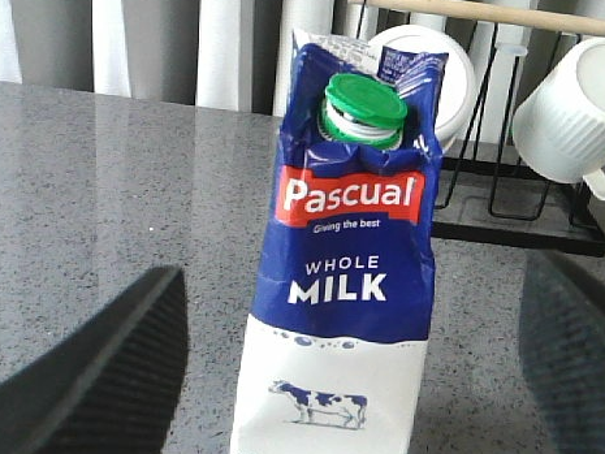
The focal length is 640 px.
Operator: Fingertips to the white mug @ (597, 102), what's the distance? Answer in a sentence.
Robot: From the end effector fingertips to the white mug @ (597, 102) it is 36.4cm.
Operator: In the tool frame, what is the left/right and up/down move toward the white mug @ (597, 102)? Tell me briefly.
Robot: The gripper should go 16.2cm to the right and 5.7cm down.
